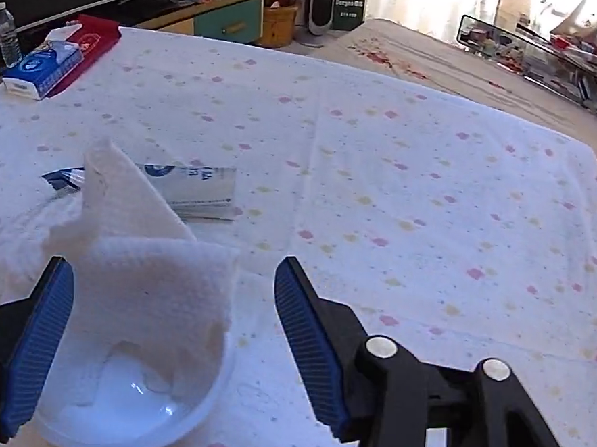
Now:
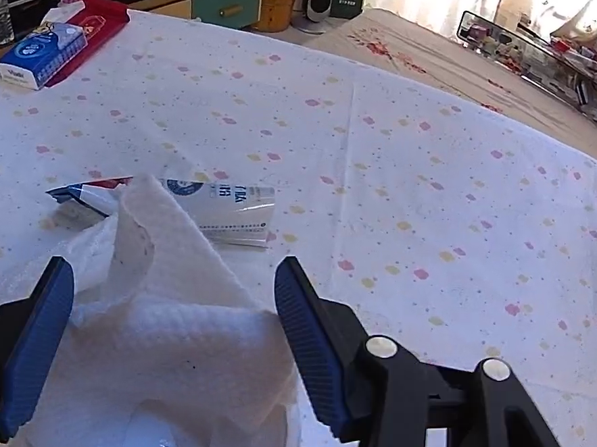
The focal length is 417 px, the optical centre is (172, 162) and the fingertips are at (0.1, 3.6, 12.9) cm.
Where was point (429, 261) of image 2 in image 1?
[389, 231]
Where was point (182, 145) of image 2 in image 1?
[164, 140]
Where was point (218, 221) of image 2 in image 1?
[187, 197]
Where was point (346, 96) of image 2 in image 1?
[315, 91]
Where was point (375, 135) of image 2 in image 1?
[342, 124]
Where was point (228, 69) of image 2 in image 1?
[209, 75]
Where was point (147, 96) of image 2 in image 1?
[135, 101]
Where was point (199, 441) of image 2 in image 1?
[164, 378]
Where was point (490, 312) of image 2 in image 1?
[451, 276]
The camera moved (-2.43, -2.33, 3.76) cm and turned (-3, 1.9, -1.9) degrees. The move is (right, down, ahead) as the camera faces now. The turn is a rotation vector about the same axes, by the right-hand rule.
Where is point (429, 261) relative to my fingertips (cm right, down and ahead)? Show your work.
In image 1: (389, 231)
Lens distortion: too large to triangulate
Depth ≈ 21.1 cm
Right of the camera ≈ 15.5 cm
Down from the camera ≈ 6.0 cm
Offset = (right, down, depth) - fingertips = (15.5, 6.0, 21.1) - (0.1, 3.6, 12.9) = (15.4, 2.4, 8.2) cm
If I closed now, would that point be between the fingertips? no
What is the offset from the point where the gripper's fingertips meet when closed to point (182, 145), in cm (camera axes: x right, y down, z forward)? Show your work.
In image 1: (164, 140)
Lens distortion: small
Without the rotation = (164, 140) rotated by (3, -1.9, 1.9) degrees = (151, 118)
Shift in x = 151 - 182 = -31 px
Pixels from centre = 151 - 172 = -21 px
Depth = (focal length × move right - pixels from centre × move ahead) / shift = (417 × (-2.43) - (-21) × 3.76) / (-31) = (-1013.31 - (-78.96)) / (-31) = -934.35 / (-31) = 30.1 cm
Right of the camera = (x - centre x) × depth / focal length = (182 - 172) × 30.1 / 417 = 0.7 cm
Down from the camera = (y - centre y) × depth / focal length = (145 - 162) × 30.1 / 417 = -1.2 cm
Offset = (right, down, depth) - fingertips = (0.7, -1.2, 30.1) - (0.1, 3.6, 12.9) = (0.6, -4.8, 17.2) cm
If I closed now, would that point be between the fingertips? no
